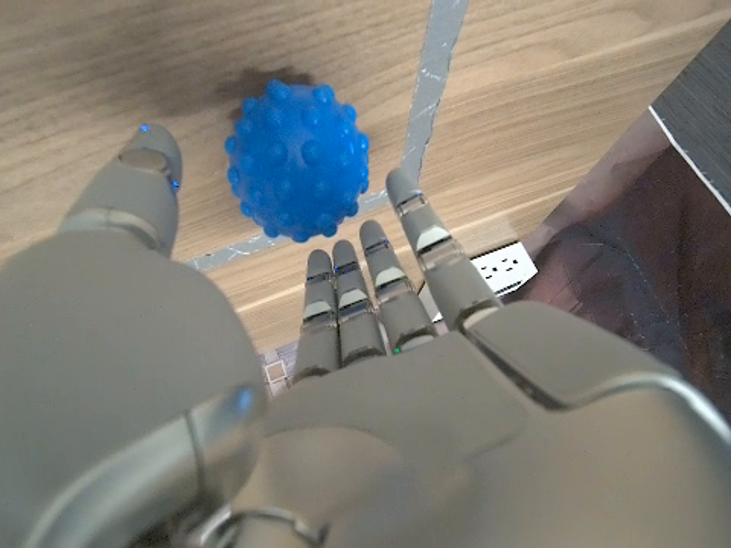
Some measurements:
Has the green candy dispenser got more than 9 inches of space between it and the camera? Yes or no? I can't tell, because I don't see any green candy dispenser.
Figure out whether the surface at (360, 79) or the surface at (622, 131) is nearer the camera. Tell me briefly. I'd say the surface at (360, 79).
